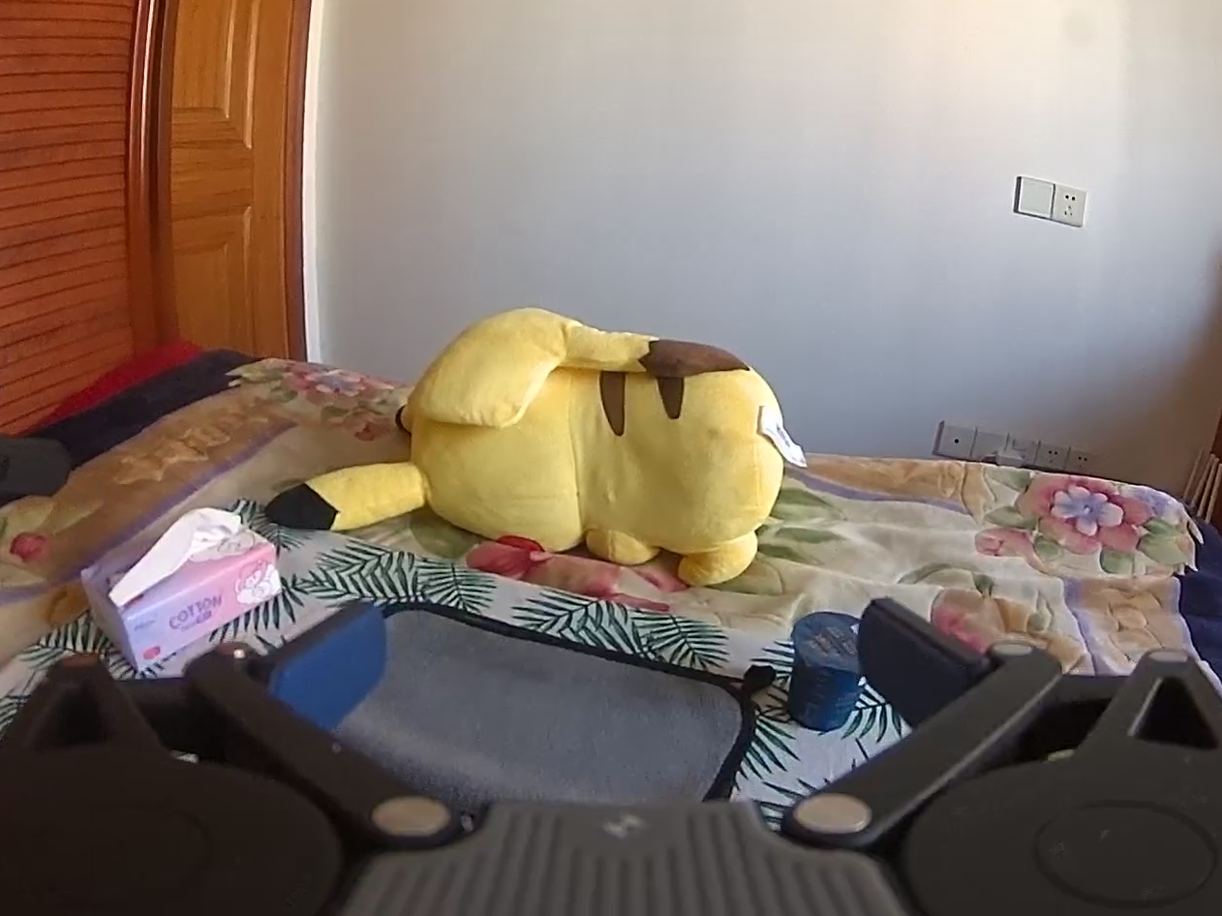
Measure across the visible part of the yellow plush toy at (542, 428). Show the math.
True size ≈ 21.9 cm
Edge pixels: (527, 537), (559, 316)
Apparent size = √((559 - 527)² + (537 - 316)²) = 223 px
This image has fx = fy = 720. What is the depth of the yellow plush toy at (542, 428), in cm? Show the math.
Depth = focal length · true size / apparent size = 720 · 21.9 / 223 = 70.7 cm
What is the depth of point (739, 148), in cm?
149.1
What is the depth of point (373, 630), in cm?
11.9
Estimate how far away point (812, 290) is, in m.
1.551
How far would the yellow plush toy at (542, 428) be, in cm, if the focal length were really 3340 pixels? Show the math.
Depth = focal length · true size / apparent size = 3340 · 21.9 / 223 = 328.0 cm
